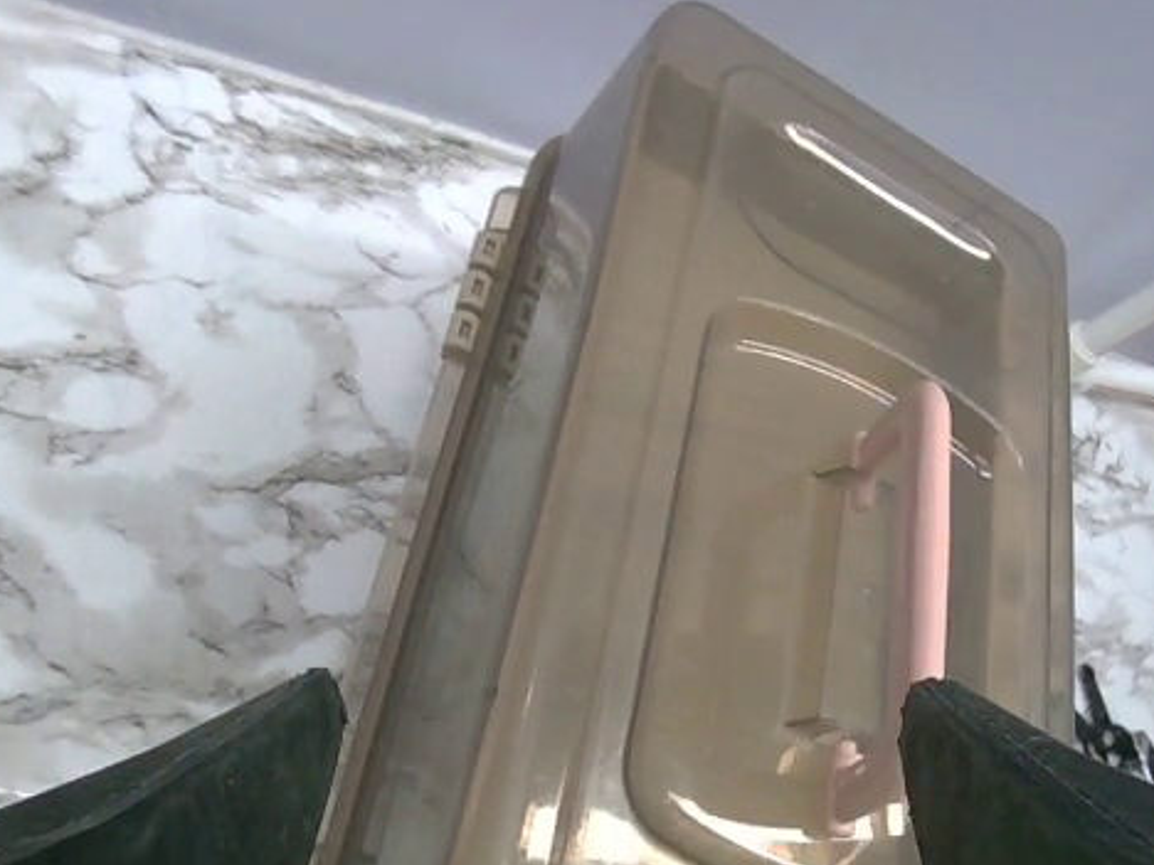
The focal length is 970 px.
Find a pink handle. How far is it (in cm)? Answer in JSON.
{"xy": [913, 427], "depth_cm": 25.2}
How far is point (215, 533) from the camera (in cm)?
40.5
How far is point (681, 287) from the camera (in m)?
0.282
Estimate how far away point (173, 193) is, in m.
0.439
